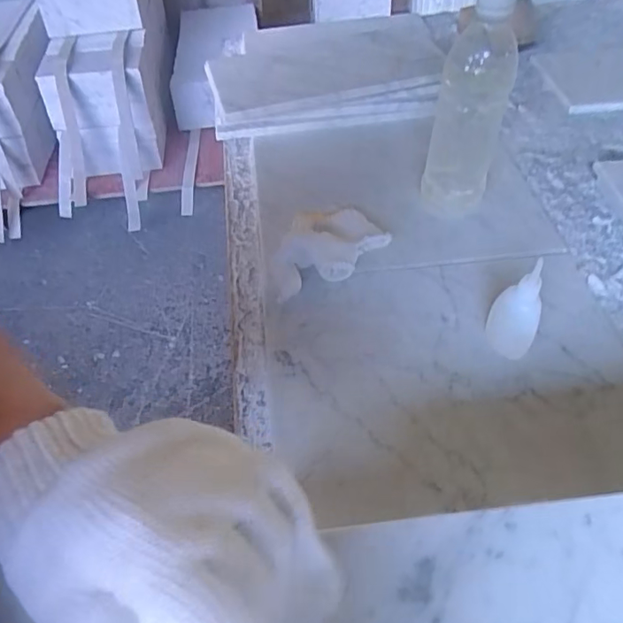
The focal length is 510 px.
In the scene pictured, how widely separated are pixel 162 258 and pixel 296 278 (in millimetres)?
1332

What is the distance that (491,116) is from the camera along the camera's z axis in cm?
49.5

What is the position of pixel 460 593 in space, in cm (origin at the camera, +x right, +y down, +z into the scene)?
(6.8, 12.9, 22.9)

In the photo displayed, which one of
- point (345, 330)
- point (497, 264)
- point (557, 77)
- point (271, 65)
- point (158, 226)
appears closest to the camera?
point (345, 330)

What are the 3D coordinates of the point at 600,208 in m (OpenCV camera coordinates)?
(0.317, -0.112, 0.589)

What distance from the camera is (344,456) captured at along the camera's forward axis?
0.396 meters

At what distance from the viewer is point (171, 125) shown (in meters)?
1.939

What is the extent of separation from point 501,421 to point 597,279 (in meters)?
0.210

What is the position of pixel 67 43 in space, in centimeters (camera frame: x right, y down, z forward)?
(-83.8, -91.4, 176.7)

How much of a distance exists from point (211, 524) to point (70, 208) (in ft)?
5.693

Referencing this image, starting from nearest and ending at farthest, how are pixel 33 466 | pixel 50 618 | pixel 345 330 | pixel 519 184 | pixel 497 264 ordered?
pixel 50 618
pixel 33 466
pixel 345 330
pixel 497 264
pixel 519 184

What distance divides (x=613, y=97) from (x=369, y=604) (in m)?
0.766

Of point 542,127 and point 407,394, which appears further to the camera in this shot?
point 542,127

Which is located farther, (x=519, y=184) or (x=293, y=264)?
(x=519, y=184)

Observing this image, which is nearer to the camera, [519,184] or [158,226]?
[519,184]

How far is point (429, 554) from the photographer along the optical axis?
240 mm

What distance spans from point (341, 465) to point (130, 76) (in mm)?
1550

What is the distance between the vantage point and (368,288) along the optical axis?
49.9cm

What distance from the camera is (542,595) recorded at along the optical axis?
0.230 m

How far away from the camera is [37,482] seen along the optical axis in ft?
0.594

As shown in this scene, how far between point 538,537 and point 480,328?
24.7 cm

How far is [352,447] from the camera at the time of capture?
0.399m

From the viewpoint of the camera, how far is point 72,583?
6.35 inches
